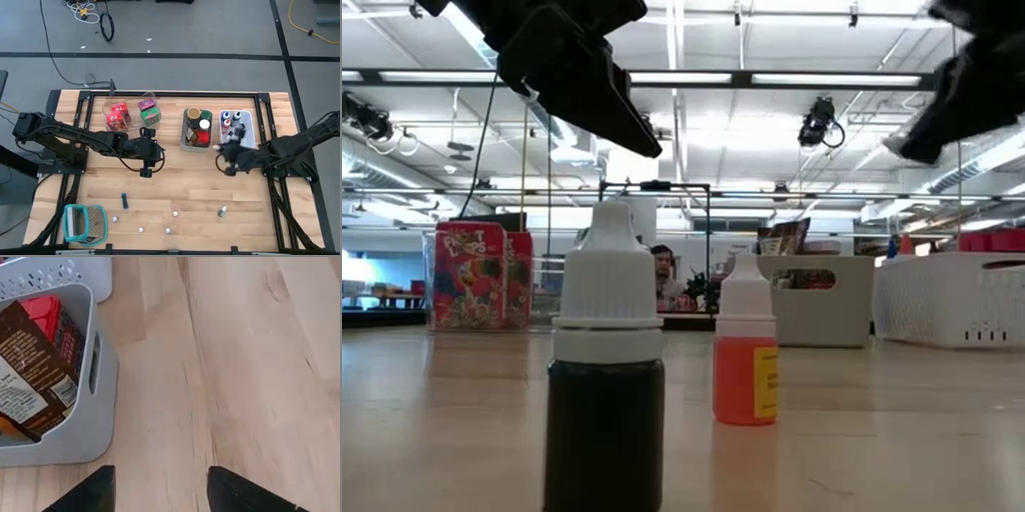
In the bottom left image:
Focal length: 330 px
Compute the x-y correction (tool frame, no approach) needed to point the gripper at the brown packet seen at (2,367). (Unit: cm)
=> left: 10.5 centimeters / up: 1.3 centimeters
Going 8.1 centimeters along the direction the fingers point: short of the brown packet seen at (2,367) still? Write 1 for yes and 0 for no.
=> 1
